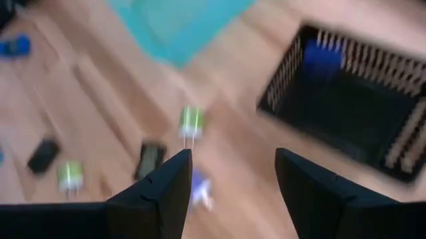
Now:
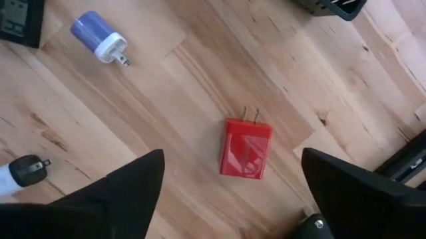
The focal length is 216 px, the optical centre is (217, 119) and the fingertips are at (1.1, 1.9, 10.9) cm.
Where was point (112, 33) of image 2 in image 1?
[203, 180]
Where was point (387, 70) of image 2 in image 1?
out of view
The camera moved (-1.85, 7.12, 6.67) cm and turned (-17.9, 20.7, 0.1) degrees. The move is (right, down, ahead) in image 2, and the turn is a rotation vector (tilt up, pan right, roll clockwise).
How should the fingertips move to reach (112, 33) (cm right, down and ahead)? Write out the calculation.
Same point in image 1: (203, 180)
Lens distortion: small
Corrected for the turn = (203, 180) rotated by (17.9, -20.7, -0.1) degrees = (121, 113)
Parallax in y = 113 - 33 = 80 px
Pixels from centre = 113 - 119 = -6 px
Depth = (focal length × move down - pixels from centre × move ahead) / parallax = (216 × 7.12 - (-6) × 6.67) / 80 = (1537.92 - (-40.02)) / 80 = 1577.94 / 80 = 19.7 cm
Right of the camera = (x - centre x) × depth / focal length = (112 - 217) × 19.7 / 216 = -9.6 cm
Down from the camera = (y - centre y) × depth / focal length = (33 - 119) × 19.7 / 216 = -7.8 cm
Offset = (right, down, depth) - fingertips = (-9.6, -7.8, 19.7) - (1.1, 1.9, 10.9) = (-10.7, -9.7, 8.8) cm
If I closed now, would that point be between the fingertips? no
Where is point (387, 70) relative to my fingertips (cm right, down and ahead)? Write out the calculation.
Same point in image 1: out of view, so can't triangulate
Depth ≈ 23.6 cm
Right of the camera ≈ 18.9 cm
Down from the camera ≈ -5.5 cm
Offset = (right, down, depth) - fingertips = (18.9, -5.5, 23.6) - (1.1, 1.9, 10.9) = (17.8, -7.4, 12.7) cm
If I closed now, would that point be between the fingertips? no
